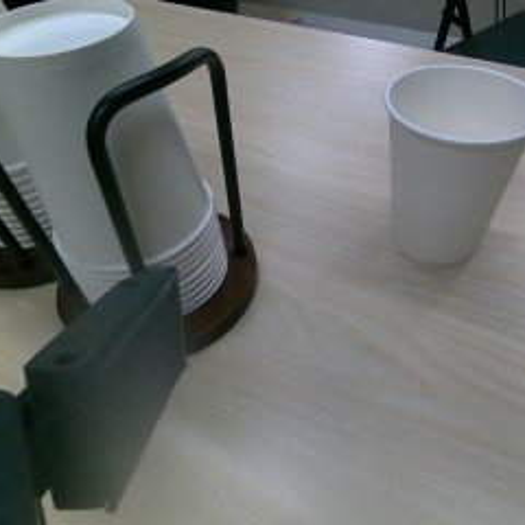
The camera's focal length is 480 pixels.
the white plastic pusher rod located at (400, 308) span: white plastic pusher rod not visible
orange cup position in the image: orange cup not visible
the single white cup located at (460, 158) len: 102 mm
